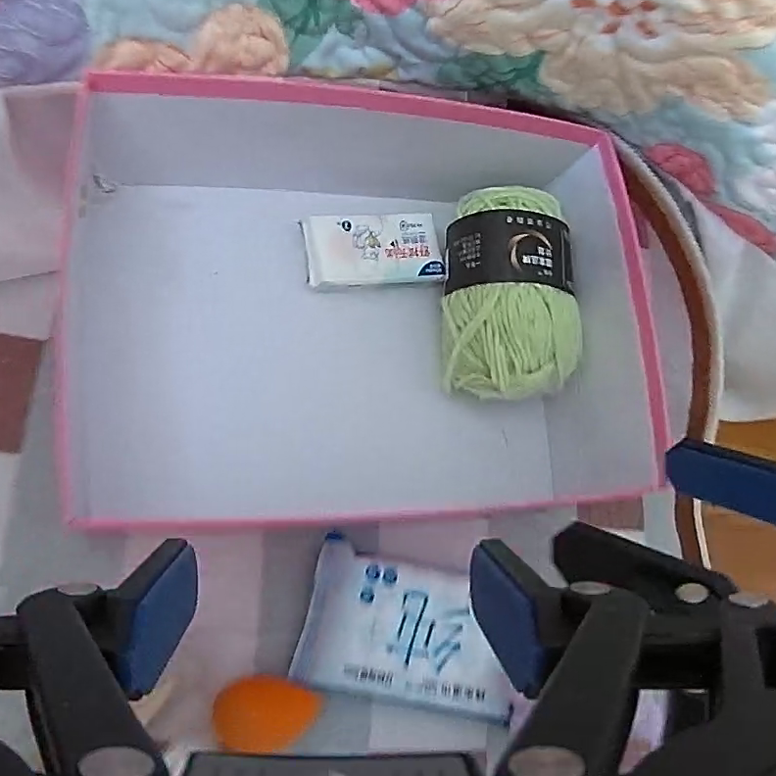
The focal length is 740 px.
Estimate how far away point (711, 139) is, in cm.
31.3
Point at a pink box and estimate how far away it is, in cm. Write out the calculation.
Position in the image: (223, 392)
Endpoints: (361, 519), (366, 91)
Apparent size = sqrt((366 - 361)^2 + (519 - 91)^2) = 428 px
Real size ≈ 21.7 cm
Depth = focal length * real size / apparent size = 740 * 21.7 / 428 = 37.5 cm
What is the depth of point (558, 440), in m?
0.42
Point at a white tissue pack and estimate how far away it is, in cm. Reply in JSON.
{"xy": [387, 630], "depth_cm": 35.3}
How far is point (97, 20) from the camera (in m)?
0.29
